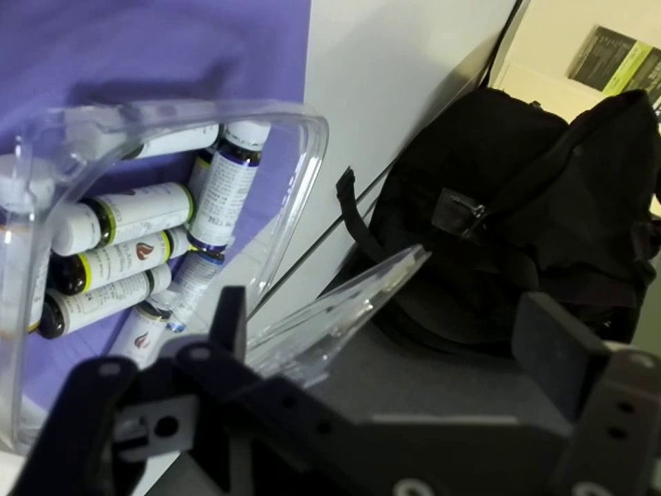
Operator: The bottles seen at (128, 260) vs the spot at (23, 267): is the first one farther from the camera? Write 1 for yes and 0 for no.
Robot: 1
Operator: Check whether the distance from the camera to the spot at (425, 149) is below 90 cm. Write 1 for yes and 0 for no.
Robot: 1
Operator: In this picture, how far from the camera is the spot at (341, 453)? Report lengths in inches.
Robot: 3.1 in
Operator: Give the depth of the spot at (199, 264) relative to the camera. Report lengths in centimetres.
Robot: 33.0 cm
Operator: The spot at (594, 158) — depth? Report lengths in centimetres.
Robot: 71.8 cm
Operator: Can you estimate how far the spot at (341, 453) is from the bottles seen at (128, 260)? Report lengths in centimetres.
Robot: 19.8 cm
